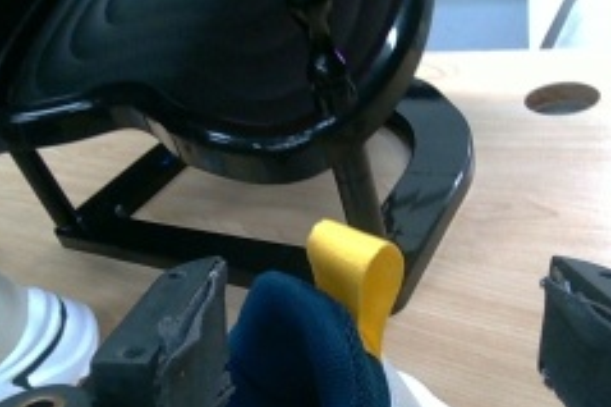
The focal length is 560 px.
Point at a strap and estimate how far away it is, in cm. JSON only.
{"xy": [359, 262], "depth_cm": 13.4}
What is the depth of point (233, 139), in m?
0.222
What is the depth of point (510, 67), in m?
0.444
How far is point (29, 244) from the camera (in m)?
0.412
